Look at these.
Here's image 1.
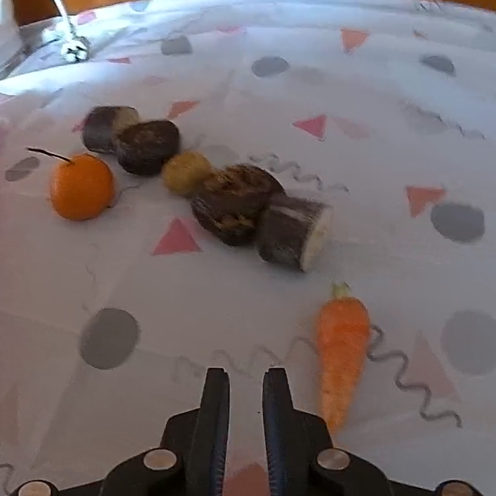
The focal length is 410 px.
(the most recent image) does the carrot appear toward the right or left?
Right.
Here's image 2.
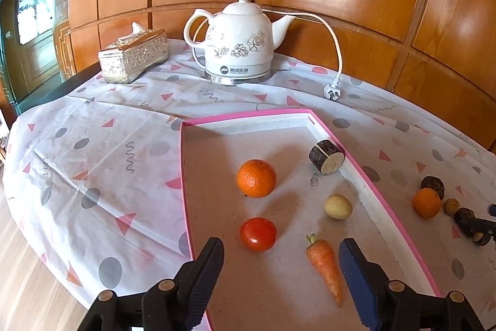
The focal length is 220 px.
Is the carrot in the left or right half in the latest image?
Right.
